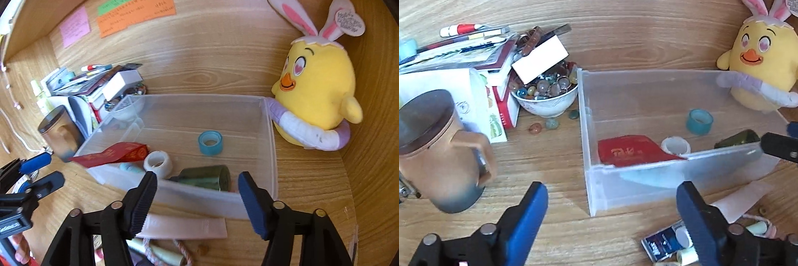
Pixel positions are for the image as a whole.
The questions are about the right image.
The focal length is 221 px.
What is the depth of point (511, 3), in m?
0.270
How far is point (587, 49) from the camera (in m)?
0.348
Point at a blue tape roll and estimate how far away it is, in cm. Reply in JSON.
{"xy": [699, 121], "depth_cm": 30.7}
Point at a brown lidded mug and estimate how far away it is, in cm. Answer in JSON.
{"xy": [437, 147], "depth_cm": 14.5}
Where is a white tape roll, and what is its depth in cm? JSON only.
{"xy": [675, 145], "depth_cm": 25.0}
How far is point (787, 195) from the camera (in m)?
0.219
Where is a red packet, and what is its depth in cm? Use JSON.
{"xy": [627, 149], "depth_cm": 20.5}
